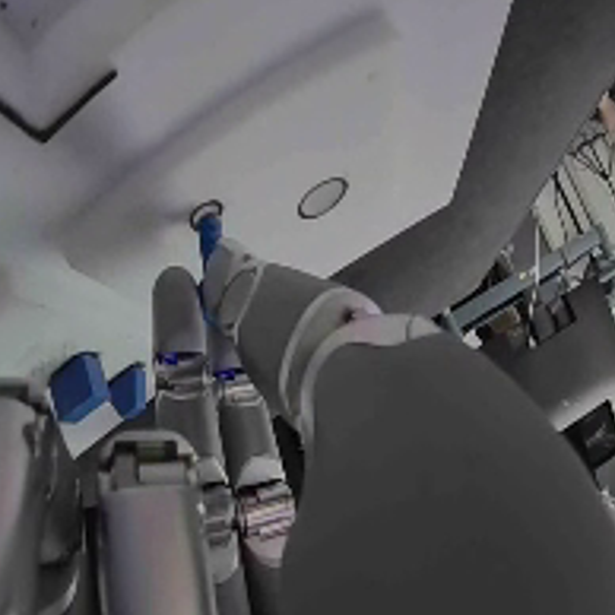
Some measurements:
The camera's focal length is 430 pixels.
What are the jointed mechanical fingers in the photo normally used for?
They are normally used for grasping and manipulating objects.

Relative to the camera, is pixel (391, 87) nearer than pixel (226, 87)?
No

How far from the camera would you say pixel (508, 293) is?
Roughly 48.9 in

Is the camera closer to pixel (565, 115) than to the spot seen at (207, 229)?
No

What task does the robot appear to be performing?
The robot appears to be holding a slender blue object at a round marking or opening on a white surface, possibly to insert or remove it.

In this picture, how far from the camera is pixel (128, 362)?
Roughly 7.7 in

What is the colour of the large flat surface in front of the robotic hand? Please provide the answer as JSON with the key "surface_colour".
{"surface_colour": "white"}

